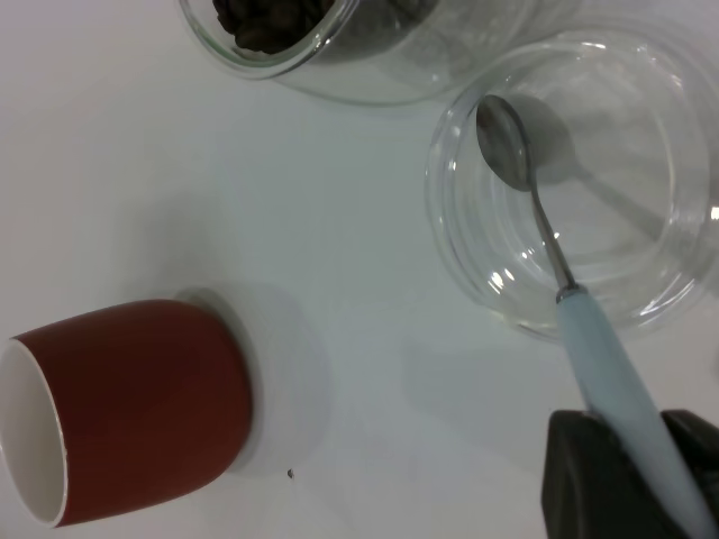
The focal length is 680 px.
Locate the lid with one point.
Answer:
(449, 225)

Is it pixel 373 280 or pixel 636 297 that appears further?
pixel 373 280

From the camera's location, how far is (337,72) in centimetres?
26.3

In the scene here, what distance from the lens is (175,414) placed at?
292 millimetres

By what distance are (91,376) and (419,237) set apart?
0.142 metres

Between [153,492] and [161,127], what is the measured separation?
18.2cm

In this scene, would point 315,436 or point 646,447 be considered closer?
point 646,447

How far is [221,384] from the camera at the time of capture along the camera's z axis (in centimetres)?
30.9

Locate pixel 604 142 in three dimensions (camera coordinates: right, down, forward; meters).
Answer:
(0.071, -0.038, 0.195)

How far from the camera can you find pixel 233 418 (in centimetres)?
31.2

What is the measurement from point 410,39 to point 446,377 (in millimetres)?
119

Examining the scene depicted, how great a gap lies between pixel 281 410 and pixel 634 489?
0.233 meters

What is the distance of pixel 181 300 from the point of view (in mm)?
363

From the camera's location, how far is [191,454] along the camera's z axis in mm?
300

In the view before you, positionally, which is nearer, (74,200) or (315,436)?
(315,436)

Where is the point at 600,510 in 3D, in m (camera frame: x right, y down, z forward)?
(0.032, 0.031, 0.090)

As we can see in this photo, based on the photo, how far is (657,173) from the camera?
0.609ft

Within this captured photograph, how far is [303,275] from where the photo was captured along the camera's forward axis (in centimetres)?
29.2
